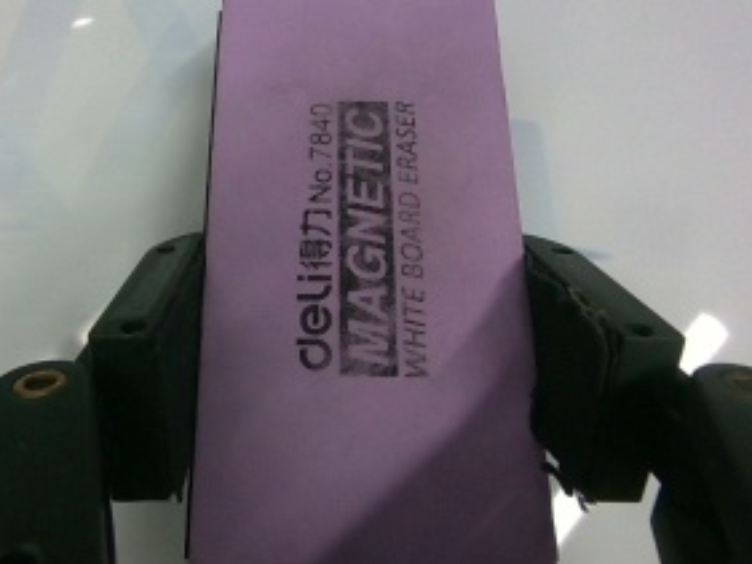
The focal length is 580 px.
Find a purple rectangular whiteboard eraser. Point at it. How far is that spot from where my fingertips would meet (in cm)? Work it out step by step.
Where the fingertips would meet: at (352, 298), depth: about 11.4 cm
Purple rectangular whiteboard eraser: at (367, 477), depth: about 7.7 cm
Ahead = object depth - fingertip depth = 7.7 - 11.4 = -3.7 cm
Right of the fingertips: about -0.1 cm
Down from the fingertips: about 2.1 cm
Straight-line distance = sqrt(ahead^2 + right^2 + down^2) = sqrt((-3.7)^2 + (-0.1)^2 + 2.1^2) = 4.3 cm
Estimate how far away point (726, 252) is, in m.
0.13
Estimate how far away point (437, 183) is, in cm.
8.8
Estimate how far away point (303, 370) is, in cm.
8.0
